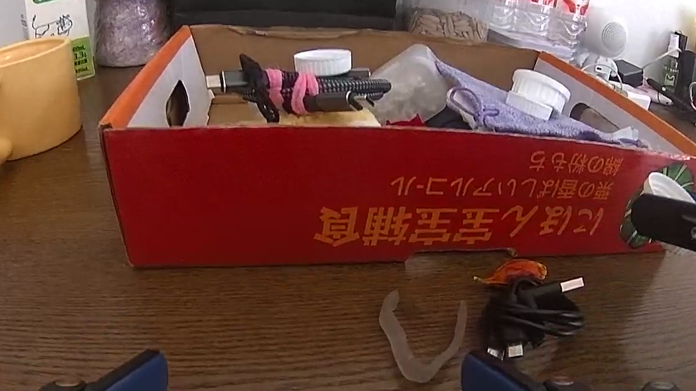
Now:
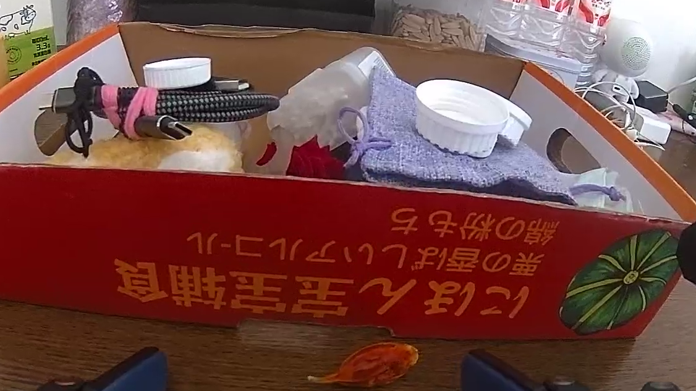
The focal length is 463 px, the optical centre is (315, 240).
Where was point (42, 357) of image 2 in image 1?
[247, 307]
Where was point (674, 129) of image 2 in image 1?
[652, 100]
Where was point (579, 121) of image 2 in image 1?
[593, 94]
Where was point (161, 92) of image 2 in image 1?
[316, 77]
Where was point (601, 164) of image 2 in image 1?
[620, 126]
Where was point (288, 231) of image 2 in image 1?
[461, 172]
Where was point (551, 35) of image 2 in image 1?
[539, 26]
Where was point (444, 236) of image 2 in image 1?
[558, 171]
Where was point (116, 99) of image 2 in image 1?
[281, 81]
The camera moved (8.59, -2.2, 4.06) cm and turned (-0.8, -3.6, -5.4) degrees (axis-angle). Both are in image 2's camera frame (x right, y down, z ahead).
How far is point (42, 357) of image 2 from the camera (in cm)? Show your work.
Same point in image 1: (247, 307)
Lens distortion: too large to triangulate
Estimated depth ≈ 15.2 cm
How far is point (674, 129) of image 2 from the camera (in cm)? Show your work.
Same point in image 1: (652, 100)
Lens distortion: too large to triangulate
Estimated depth ≈ 51.7 cm
